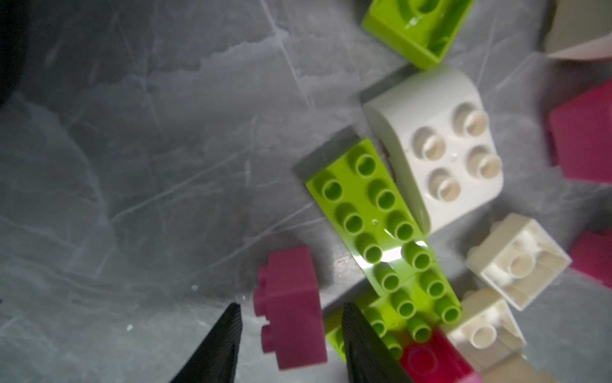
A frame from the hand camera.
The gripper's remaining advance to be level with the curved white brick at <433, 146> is 1.7cm.
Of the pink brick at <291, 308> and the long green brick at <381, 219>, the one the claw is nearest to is the pink brick.
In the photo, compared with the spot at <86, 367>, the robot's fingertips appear higher.
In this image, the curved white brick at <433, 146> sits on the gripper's right.
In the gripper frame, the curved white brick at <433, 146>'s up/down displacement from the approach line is 6.7cm up.
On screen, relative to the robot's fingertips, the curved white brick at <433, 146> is higher.
